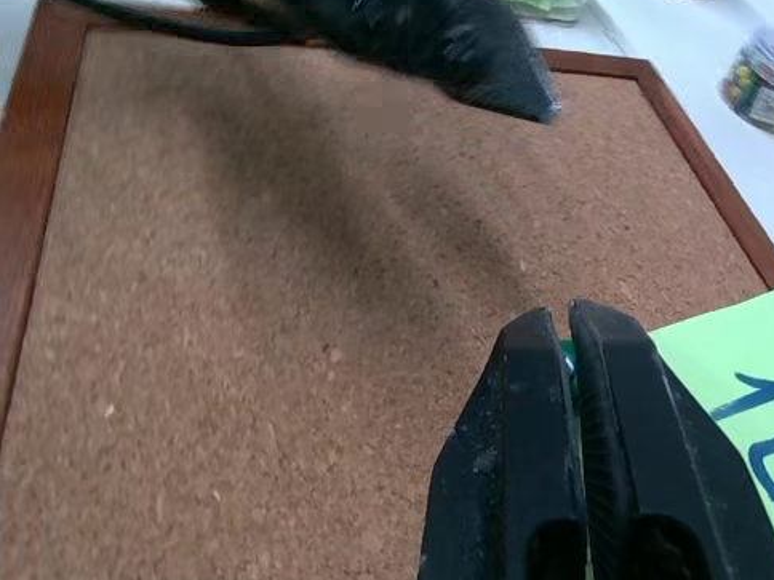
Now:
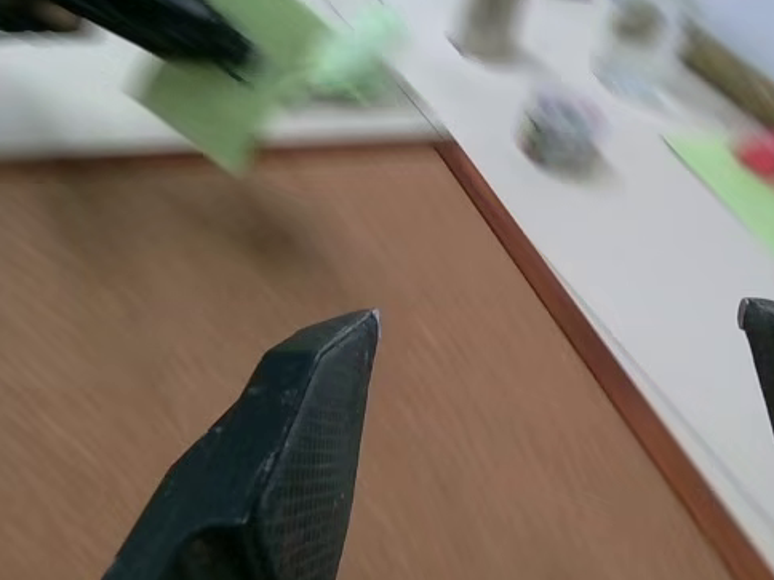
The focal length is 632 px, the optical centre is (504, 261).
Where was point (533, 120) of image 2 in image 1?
[749, 63]
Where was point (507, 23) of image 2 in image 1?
out of view
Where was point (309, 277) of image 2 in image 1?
[483, 198]
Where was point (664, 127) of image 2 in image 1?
out of view
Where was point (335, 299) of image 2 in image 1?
[512, 231]
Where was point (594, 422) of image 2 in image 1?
out of view
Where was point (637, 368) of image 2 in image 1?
out of view
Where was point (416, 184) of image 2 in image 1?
[609, 112]
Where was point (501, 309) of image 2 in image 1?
[712, 281]
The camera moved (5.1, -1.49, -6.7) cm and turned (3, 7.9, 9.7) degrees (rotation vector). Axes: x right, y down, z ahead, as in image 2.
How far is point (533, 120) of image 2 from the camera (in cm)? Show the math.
In image 1: (749, 63)
Lens distortion: small
Without the rotation = (749, 63) rotated by (-3, -7.9, -9.7) degrees = (619, 76)
Disparity in x = 619 - 533 = 86 px
Pixels from centre = 619 - 504 = 115 px
Depth = (focal length * move right - pixels from centre * move ahead) / disparity = (632 * 5.1 - 115 * (-6.7)) / 86 = (3223.2 - (-770.5)) / 86 = 3993.7 / 86 = 46.4 cm
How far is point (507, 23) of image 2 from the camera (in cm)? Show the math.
In image 1: out of view, so can't triangulate
Depth by eye: about 55.2 cm
